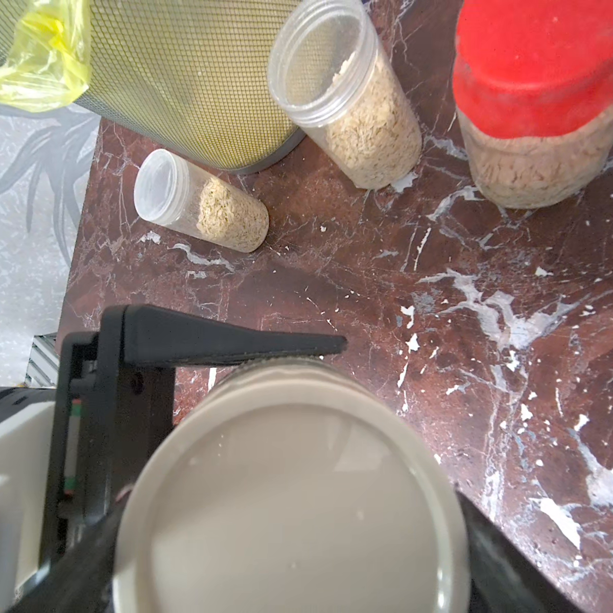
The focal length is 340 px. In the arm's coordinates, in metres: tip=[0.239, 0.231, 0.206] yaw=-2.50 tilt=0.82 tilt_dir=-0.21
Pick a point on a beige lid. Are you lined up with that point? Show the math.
Beige lid: at (289, 493)
Going straight down, the gripper lands at: (291, 505)
Offset right in the picture ≈ 0.011 m
Offset up in the picture ≈ 0.010 m
Picture right, in the arm's axes = (cos(yaw), sin(yaw)) = (cos(-2.50), sin(-2.50)) = (-0.801, -0.598)
Picture up, in the arm's axes = (-sin(yaw), cos(yaw)) = (0.598, -0.801)
Move = offset right × picture right + offset up × picture up = 0.011 × (-0.801, -0.598) + 0.010 × (0.598, -0.801) = (-0.003, -0.015) m
Goal = tip + move = (0.239, 0.231) + (-0.003, -0.015) = (0.236, 0.216) m
Length of the move = √((-0.003)² + (-0.015)²) = 0.015 m
Lined up (within 0.02 m)? 0.015 < 0.02, so yes
